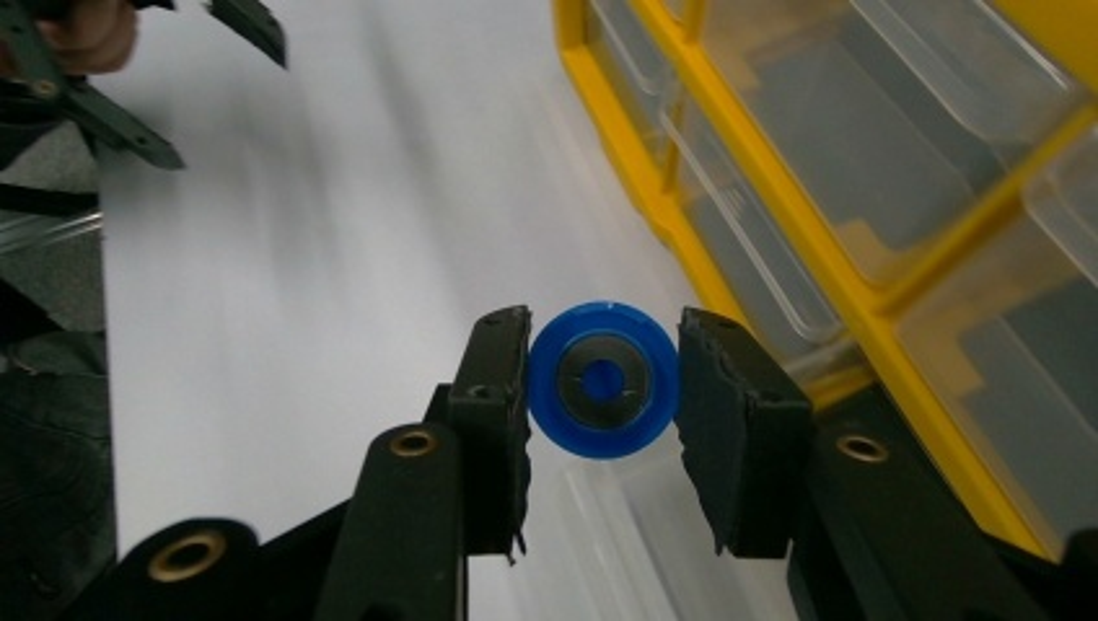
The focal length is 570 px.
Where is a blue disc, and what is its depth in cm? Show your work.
Pixel: (604, 358)
Endpoints: (603, 304), (603, 456)
Size in pixels = 456 - 304 = 152 px
Actual size ~ 2.4 cm
Depth = focal length * actual size / size in pixels = 570 * 2.4 / 152 = 9.0 cm
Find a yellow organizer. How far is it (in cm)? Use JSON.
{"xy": [889, 109], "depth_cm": 14.0}
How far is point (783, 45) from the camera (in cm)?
16.7
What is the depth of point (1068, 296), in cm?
11.6
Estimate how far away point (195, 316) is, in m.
0.321
